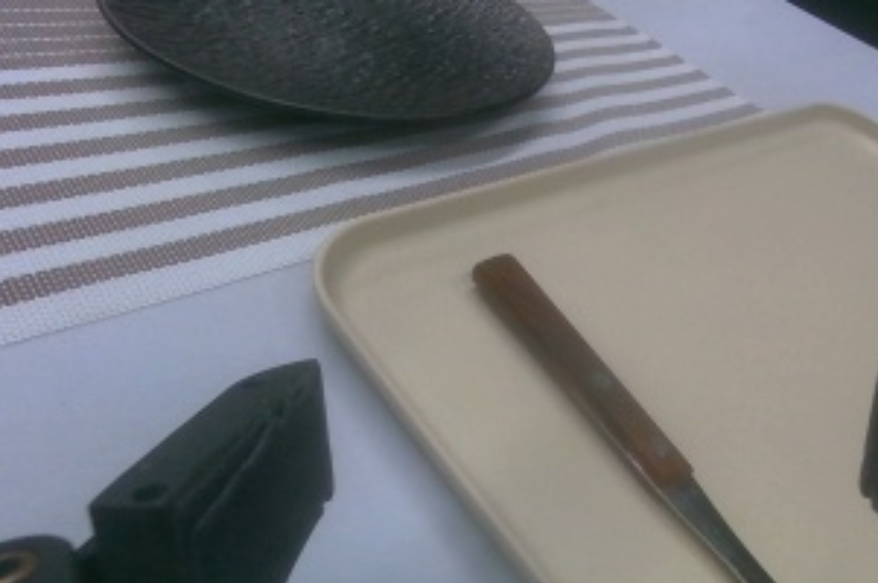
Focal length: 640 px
Do you know how wide the brown wooden handle seen at x=514, y=295 is? Answer: My estimate is 1.5 cm.
Estimate the actual length of the brown wooden handle seen at x=514, y=295. Answer: Estimated 9.8 cm.
If I drew a straight line from the tray seen at x=762, y=252 to the brown wooden handle seen at x=514, y=295, how long would it be? Answer: Roughly 13.5 cm.
Is the tray seen at x=762, y=252 or the brown wooden handle seen at x=514, y=295 the nearer one? Answer: The brown wooden handle is closest.
